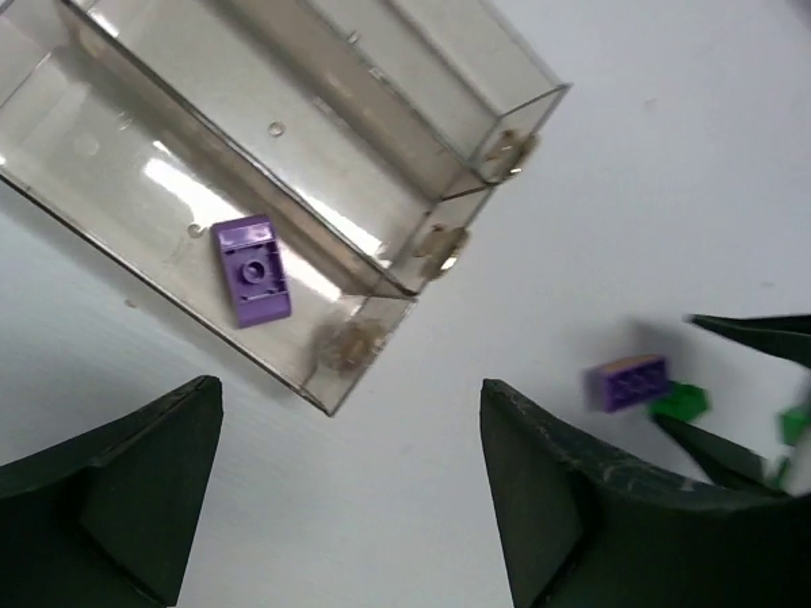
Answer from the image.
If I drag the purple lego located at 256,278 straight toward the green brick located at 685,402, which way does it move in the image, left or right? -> right
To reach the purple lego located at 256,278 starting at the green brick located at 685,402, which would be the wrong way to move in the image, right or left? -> right
